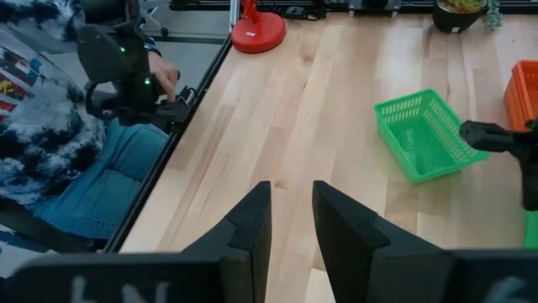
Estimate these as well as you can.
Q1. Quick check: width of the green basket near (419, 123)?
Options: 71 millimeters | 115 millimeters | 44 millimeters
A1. 115 millimeters

